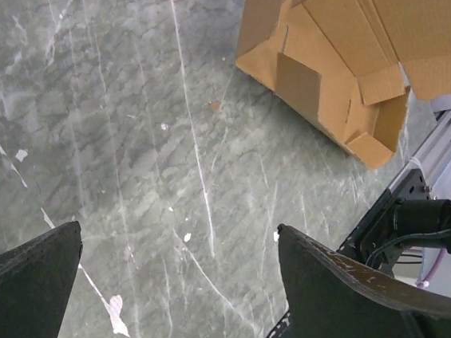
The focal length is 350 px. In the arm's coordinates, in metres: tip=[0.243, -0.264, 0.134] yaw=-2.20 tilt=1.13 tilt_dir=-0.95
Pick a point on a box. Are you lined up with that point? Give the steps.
Box: at (326, 46)
Going straight down, the gripper lands at: (92, 232)
Gap right in the picture ≈ 0.230 m
Gap up in the picture ≈ 0.203 m
Picture right, in the arm's axes = (cos(yaw), sin(yaw)) = (cos(-2.20), sin(-2.20)) = (-0.589, -0.808)
Picture up, in the arm's axes = (-sin(yaw), cos(yaw)) = (0.808, -0.589)
Move = gap right × picture right + gap up × picture up = 0.230 × (-0.589, -0.808) + 0.203 × (0.808, -0.589) = (0.029, -0.305) m
Goal = tip + move = (0.243, -0.264) + (0.029, -0.305) = (0.272, -0.569) m
Length of the move = √(0.029² + (-0.305)²) = 0.306 m
Lined up (within 0.02 m)? 0.306 ≥ 0.02, so no
